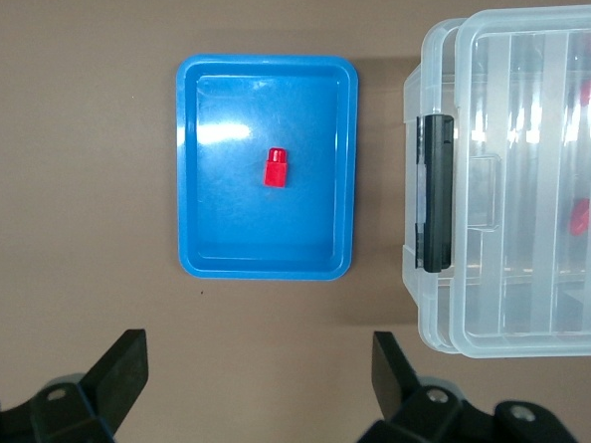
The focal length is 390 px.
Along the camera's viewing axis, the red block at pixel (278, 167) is 56.6 centimetres out.
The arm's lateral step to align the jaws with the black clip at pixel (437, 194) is 18.1 centimetres right.
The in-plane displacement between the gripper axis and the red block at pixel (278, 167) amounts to 0.1 centimetres right and 8.6 centimetres up.
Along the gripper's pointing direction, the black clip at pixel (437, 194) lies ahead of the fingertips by 27.0 centimetres.
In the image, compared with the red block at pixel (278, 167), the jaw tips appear lower.
